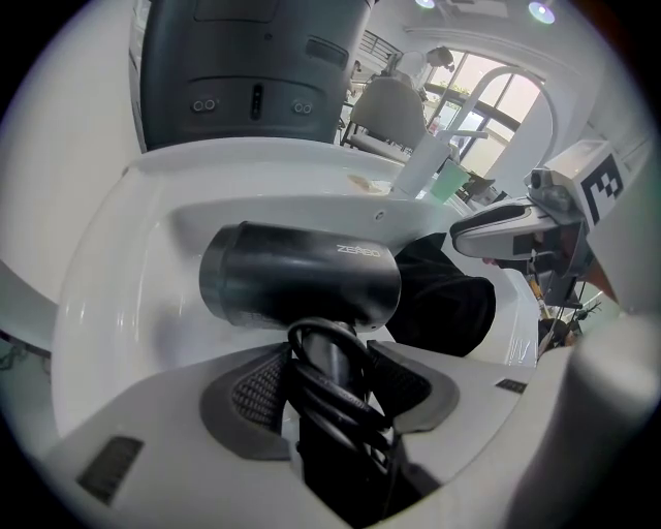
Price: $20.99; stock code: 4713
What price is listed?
The listed price is $20.99.
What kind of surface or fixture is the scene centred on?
A glossy white basin
Distance between the point located at (298, 274) and pixel (388, 173) please
Report lengths in meters. Use a full sentence.
The segment joining the point located at (298, 274) and pixel (388, 173) has a length of 0.300 m.
Which of the point located at (298, 274) or pixel (430, 141) is the shorter distance from the camera? Use a full sentence.
Of the point located at (298, 274) and pixel (430, 141), nearest the camera position is the point located at (298, 274).
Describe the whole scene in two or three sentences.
A fisheye view shows a gripper at a glossy white basin, with a black hair dryer and its coiled cord in front of it and a dark cloth-like item behind. A second robotic gripper with a black-and-white marker is on the right. In the background are a grey chair, bright windows and ceiling lights.
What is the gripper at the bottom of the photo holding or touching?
It is gripping a black hair dryer by its handle, which has a cord wrapped around it.
